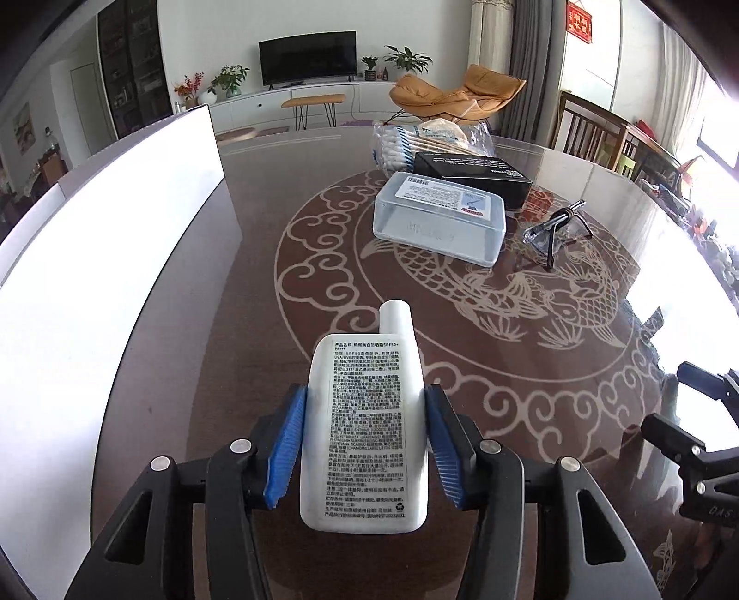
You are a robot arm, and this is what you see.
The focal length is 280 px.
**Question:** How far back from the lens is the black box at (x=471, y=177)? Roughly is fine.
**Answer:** 20 centimeters

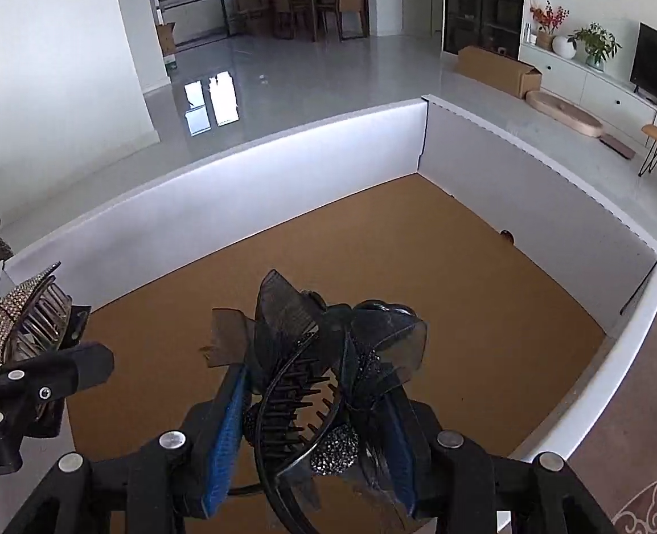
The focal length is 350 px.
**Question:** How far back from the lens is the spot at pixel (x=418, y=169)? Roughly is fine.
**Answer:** 41 centimeters

